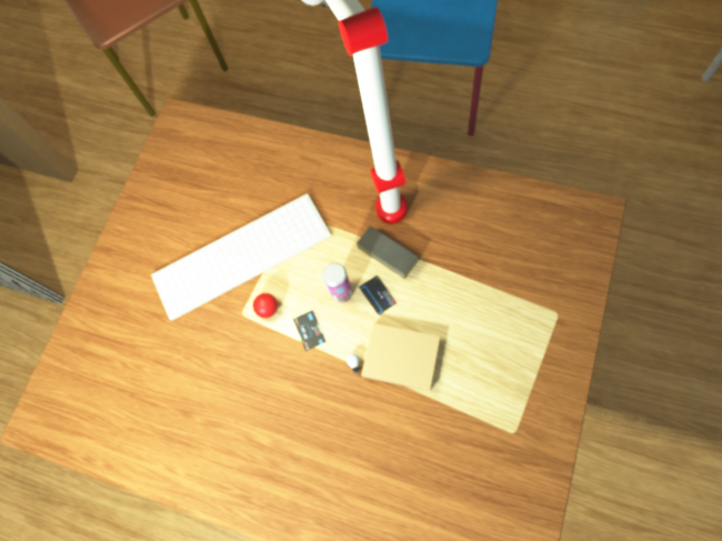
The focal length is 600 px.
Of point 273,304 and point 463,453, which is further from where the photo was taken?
point 273,304

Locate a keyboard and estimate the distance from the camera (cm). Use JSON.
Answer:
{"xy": [240, 257], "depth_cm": 146.7}

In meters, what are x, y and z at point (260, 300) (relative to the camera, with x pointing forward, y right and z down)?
(1.382, -0.230, 0.069)

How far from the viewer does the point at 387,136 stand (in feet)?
3.86

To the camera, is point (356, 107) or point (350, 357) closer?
point (350, 357)

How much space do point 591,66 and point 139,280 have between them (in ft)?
6.62

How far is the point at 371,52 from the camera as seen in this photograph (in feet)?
3.23

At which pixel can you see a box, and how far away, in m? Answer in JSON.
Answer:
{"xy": [401, 357], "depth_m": 1.338}

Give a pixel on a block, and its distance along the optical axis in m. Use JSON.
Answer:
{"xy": [387, 252], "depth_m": 1.412}

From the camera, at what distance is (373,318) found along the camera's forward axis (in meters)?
1.40

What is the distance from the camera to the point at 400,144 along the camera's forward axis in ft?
8.13

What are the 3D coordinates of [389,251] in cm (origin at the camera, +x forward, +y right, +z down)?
(141.3, 6.6, -4.4)

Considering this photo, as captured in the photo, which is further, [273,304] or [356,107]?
[356,107]

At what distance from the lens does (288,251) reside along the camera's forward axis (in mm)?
1460

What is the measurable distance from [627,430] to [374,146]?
1.41 metres

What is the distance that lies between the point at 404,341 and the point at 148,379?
0.60 m

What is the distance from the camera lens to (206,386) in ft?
4.54

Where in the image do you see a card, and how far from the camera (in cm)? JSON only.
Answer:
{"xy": [309, 330], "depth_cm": 140.3}

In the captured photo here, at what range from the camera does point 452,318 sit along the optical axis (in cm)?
138.0

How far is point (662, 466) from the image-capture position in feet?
6.47

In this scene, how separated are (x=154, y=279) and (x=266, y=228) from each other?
0.30 metres
